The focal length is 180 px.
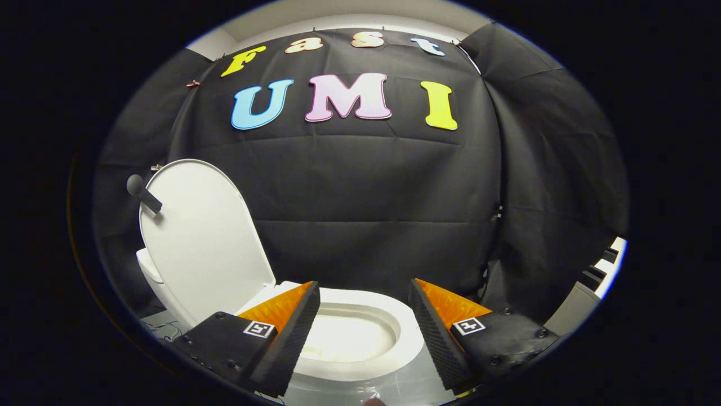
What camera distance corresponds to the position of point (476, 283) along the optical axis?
2.699 feet

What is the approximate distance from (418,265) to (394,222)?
0.860 feet

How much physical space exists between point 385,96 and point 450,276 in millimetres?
1025

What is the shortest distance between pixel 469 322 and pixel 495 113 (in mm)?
1120

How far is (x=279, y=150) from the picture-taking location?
2.206 ft

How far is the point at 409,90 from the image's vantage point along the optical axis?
0.672m

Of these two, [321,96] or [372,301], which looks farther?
[321,96]

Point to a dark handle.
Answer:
(143, 193)

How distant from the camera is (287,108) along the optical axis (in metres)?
0.651

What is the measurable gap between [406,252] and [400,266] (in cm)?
7.5

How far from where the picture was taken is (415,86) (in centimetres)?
66.9

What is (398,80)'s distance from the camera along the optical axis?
66.0cm

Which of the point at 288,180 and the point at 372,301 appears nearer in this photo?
the point at 372,301

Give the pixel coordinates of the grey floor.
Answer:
(405, 386)

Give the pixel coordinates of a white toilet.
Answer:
[360, 338]

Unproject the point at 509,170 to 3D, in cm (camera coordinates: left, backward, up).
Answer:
(-71.5, -69.0, 22.7)

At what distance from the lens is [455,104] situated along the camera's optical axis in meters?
0.691

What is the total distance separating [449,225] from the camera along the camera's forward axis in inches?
29.84

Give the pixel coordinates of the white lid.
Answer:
[205, 242]

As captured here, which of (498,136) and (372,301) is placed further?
(498,136)

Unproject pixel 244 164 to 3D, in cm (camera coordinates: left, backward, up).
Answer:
(52.8, -65.8, 23.1)
